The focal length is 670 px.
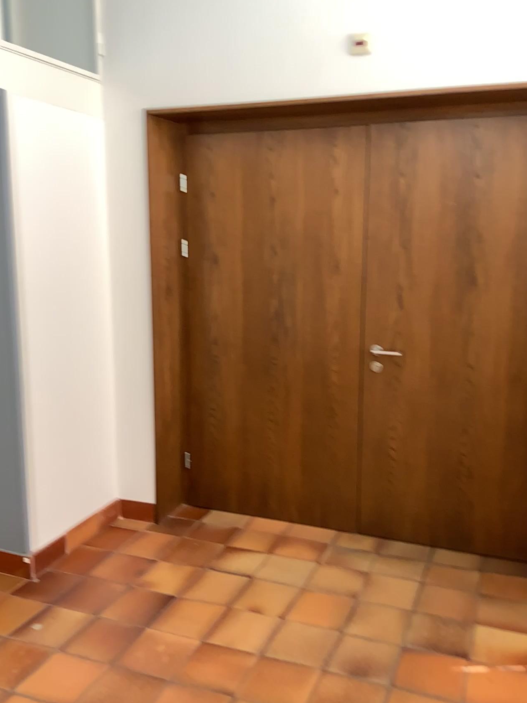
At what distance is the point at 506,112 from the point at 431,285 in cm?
84

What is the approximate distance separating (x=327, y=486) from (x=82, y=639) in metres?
1.48

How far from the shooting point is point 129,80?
3.34 meters

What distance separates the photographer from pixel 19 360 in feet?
9.78

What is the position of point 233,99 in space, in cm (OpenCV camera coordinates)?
(-14, -120, 314)

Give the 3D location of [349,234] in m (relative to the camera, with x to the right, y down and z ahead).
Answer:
(0.43, -0.59, 3.32)

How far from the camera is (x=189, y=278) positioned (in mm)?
3684

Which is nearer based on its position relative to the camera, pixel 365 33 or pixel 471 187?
pixel 365 33

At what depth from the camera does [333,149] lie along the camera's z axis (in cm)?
328

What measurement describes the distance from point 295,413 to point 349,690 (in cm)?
150

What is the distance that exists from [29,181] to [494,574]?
111 inches

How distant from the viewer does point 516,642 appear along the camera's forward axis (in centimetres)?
262

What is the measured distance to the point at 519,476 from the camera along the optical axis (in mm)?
3227

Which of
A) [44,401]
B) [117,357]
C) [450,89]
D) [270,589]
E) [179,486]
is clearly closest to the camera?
[450,89]

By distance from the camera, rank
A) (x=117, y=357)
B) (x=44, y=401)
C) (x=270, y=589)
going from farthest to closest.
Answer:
(x=117, y=357) > (x=44, y=401) > (x=270, y=589)

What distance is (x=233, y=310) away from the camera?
3625 millimetres

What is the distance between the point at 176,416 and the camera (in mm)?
3810

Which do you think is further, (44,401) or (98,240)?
(98,240)

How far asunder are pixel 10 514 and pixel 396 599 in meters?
1.80

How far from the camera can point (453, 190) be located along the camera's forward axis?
311 centimetres

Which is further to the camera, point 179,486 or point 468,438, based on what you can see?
point 179,486

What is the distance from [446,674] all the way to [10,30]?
12.0 ft

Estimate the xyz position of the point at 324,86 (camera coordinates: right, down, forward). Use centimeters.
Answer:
(28, -120, 299)
